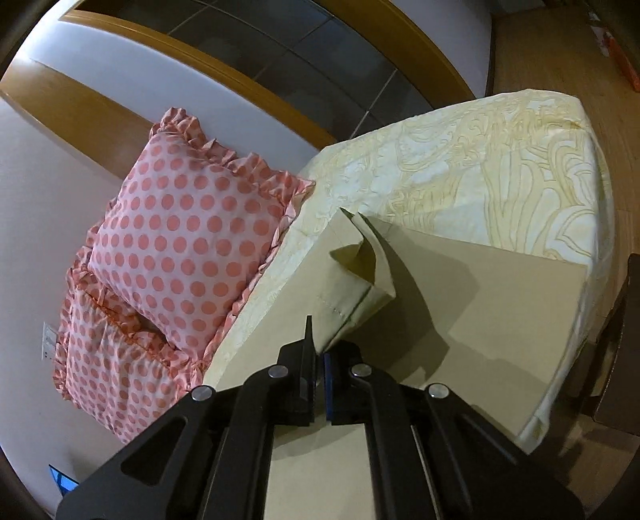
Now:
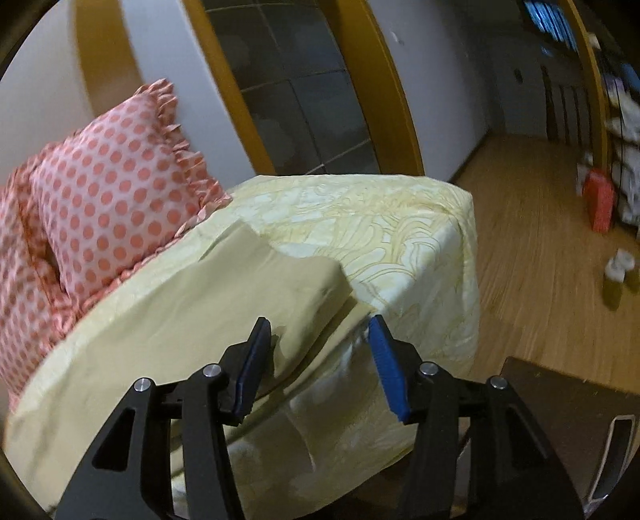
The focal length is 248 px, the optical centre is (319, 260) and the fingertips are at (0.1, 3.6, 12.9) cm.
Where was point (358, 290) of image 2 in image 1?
[560, 250]
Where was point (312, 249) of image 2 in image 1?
[480, 211]
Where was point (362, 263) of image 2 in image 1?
[544, 213]
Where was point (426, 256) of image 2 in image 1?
[593, 186]
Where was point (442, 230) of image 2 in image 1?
[587, 149]
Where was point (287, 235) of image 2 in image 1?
[427, 202]
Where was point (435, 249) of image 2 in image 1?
[594, 174]
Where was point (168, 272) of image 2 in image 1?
[284, 286]
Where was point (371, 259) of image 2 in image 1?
[550, 205]
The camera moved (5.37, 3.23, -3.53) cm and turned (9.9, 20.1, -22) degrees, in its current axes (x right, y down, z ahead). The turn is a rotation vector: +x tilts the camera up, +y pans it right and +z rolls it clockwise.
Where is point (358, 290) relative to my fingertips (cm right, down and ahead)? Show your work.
Same point in image 1: (560, 250)
Lens distortion: too large to triangulate
Estimated depth ≈ 14.3 cm
Right of the camera = (x − centre x) × depth / focal length = (358 − 319) × 14.3 / 248 = 2.2 cm
Down from the camera = (y − centre y) × depth / focal length = (290 − 260) × 14.3 / 248 = 1.7 cm
From the fingertips = (right, down, depth) − fingertips = (2.2, 1.7, 14.3) − (0.1, 3.6, 12.9) = (2.1, -1.9, 1.4) cm
Between the fingers? no
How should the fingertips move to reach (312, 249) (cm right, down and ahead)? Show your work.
Same point in image 1: (480, 211)
Lens distortion: too large to triangulate
Estimated depth ≈ 19.2 cm
Right of the camera = (x − centre x) × depth / focal length = (312 − 319) × 19.2 / 248 = -0.5 cm
Down from the camera = (y − centre y) × depth / focal length = (249 − 260) × 19.2 / 248 = -0.9 cm
From the fingertips = (right, down, depth) − fingertips = (-0.5, -0.9, 19.2) − (0.1, 3.6, 12.9) = (-0.6, -4.5, 6.3) cm
Between the fingers? no
